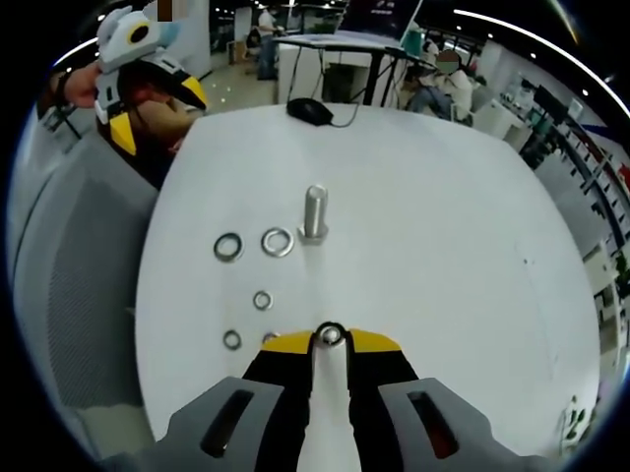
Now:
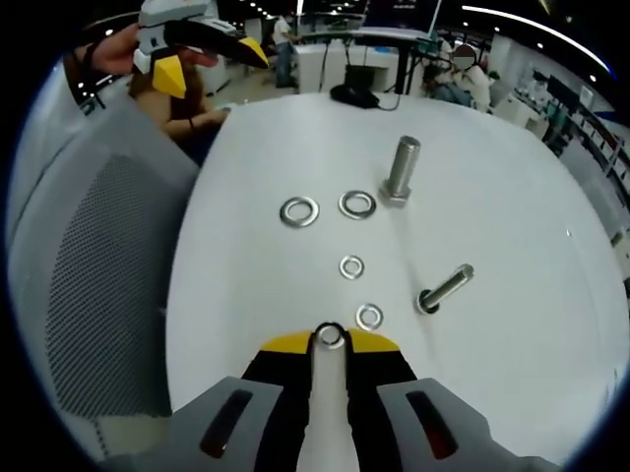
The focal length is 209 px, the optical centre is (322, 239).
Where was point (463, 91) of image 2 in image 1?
[444, 95]
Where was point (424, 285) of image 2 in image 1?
[324, 319]
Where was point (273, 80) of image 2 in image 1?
[255, 71]
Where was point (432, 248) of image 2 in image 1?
[339, 285]
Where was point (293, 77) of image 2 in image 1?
[276, 69]
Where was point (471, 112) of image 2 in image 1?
[438, 124]
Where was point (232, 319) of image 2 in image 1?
[179, 333]
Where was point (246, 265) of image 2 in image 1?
[188, 291]
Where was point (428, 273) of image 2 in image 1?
[330, 309]
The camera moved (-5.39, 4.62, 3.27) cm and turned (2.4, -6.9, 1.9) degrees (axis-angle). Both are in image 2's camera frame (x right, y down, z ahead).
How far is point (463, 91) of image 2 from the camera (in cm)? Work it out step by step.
In image 1: (444, 95)
Lens distortion: too large to triangulate
Depth ≈ 119.8 cm
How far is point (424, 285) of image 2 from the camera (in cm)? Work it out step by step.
In image 1: (324, 319)
Lens distortion: too large to triangulate
Depth ≈ 14.8 cm
